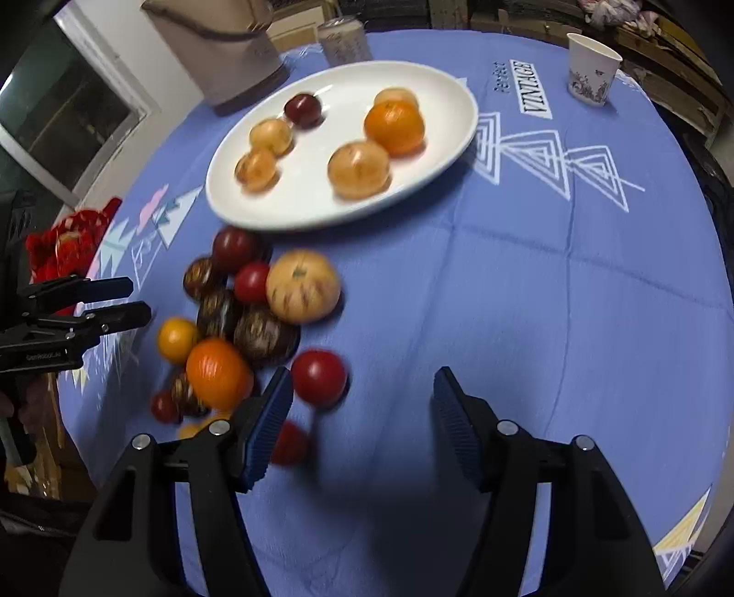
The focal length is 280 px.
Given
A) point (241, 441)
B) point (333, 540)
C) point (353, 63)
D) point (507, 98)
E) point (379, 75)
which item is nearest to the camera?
point (241, 441)

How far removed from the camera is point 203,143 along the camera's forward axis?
1.126 feet

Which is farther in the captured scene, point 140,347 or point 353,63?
point 353,63

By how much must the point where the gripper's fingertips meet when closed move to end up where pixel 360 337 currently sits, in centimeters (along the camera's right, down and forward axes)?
(-0.2, -1.6, 3.8)

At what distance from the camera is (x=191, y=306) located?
0.710ft

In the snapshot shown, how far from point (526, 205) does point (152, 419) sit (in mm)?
355

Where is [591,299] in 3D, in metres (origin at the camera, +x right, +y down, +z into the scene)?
(0.144, -0.002, 0.134)

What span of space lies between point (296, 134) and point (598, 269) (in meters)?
0.298

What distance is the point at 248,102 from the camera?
1.152ft

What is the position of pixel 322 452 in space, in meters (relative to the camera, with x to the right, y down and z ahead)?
(-0.023, 0.087, 0.148)

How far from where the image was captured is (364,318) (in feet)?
0.561

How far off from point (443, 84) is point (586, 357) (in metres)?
0.261

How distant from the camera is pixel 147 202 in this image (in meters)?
0.333

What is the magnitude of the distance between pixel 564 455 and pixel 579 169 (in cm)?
22.6

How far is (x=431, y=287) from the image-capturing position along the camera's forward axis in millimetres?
167

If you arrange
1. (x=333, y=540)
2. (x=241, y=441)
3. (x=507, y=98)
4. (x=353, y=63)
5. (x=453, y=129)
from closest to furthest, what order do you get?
1. (x=241, y=441)
2. (x=333, y=540)
3. (x=453, y=129)
4. (x=507, y=98)
5. (x=353, y=63)

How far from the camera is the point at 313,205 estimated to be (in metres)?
0.205

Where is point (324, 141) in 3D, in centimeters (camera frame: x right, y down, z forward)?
(-3.7, -15.5, 23.8)

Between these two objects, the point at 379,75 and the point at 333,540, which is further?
the point at 379,75

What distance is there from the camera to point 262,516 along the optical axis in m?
0.138

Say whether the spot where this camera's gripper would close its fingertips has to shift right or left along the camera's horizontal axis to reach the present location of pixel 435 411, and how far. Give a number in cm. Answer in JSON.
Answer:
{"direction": "right", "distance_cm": 3.8}

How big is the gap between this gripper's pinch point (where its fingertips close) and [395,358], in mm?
34

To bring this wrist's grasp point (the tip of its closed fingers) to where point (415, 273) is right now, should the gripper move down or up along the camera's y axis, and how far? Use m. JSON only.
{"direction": "up", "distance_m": 0.055}

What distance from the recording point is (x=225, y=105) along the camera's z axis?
35.0cm

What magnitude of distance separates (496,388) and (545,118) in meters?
0.265

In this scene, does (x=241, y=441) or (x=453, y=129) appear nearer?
(x=241, y=441)

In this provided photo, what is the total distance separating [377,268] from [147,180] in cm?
48.5
